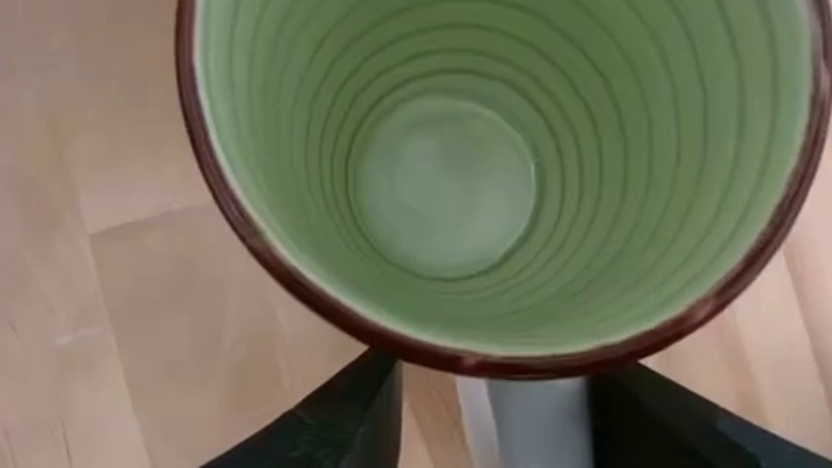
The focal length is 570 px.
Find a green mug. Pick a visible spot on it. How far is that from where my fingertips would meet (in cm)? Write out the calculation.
Where the fingertips would meet: at (493, 356), depth ≈ 10.9 cm
Green mug: at (507, 118), depth ≈ 15.6 cm
Forward = object depth - fingertip depth = 15.6 - 10.9 = 4.7 cm
Right of the fingertips ≈ 0.8 cm
Down from the fingertips ≈ -5.7 cm
Distance = sqrt(forward^2 + right^2 + down^2) = sqrt(4.7^2 + 0.8^2 + (-5.7)^2) = 7.4 cm
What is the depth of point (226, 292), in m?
0.167
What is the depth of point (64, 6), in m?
0.169
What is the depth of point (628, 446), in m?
0.081
